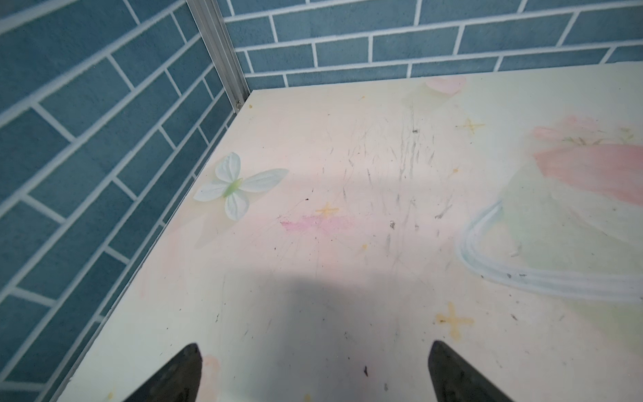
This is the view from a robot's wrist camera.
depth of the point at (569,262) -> 0.179 m
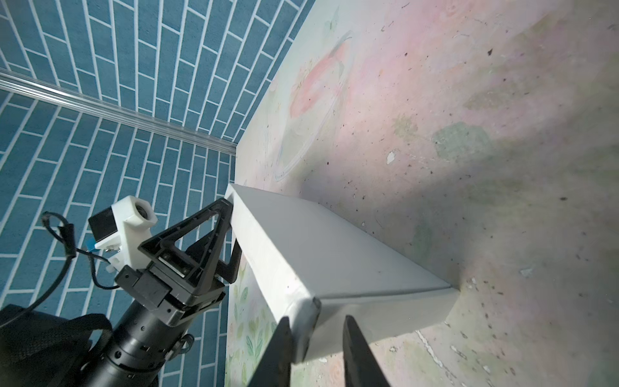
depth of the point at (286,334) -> 0.082 m
